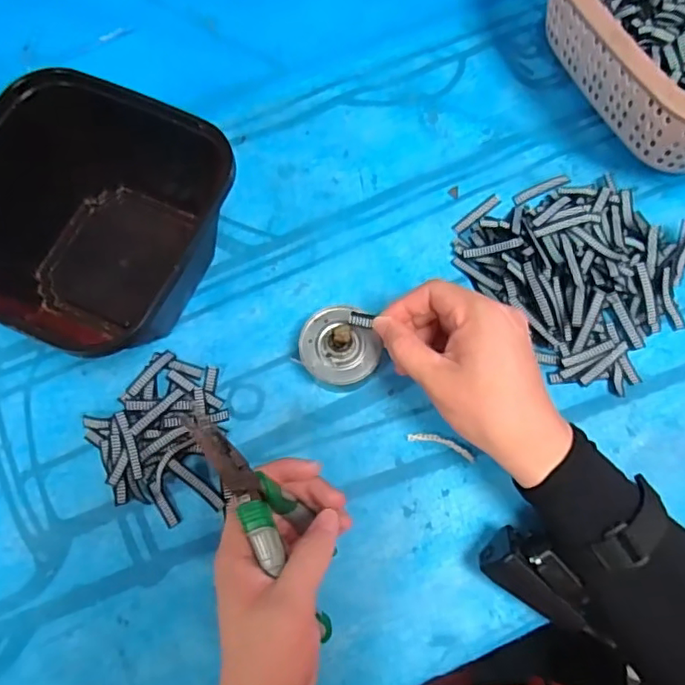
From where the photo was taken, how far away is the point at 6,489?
0.427 meters

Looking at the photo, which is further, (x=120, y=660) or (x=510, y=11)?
(x=510, y=11)

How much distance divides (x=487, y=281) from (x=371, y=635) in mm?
275

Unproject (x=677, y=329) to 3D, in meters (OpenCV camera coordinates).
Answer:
(0.263, -0.010, 0.453)

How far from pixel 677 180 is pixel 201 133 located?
1.290 feet

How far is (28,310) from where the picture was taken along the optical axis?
0.455 metres

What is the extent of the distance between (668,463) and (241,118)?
0.448 metres

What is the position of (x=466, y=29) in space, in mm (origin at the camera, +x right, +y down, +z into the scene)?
(119, -299, 552)

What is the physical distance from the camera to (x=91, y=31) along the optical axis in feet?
1.830

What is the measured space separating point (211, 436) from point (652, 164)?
42.0 centimetres

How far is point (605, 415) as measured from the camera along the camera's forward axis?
0.435 m

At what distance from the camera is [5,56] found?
54.4 cm

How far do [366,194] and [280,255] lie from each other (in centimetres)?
9.2

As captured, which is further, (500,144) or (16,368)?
(500,144)

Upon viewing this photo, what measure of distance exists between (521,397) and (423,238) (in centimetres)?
18.8

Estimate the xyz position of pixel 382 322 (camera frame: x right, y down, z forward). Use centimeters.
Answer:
(2.8, -1.3, 39.2)

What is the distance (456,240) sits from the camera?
482mm

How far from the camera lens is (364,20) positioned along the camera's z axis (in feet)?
1.805

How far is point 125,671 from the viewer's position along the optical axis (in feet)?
1.268

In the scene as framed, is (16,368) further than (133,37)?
No

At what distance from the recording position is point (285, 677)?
11.93 inches

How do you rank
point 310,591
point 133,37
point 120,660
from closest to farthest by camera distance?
point 310,591 < point 120,660 < point 133,37

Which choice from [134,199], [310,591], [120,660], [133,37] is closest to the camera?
[310,591]
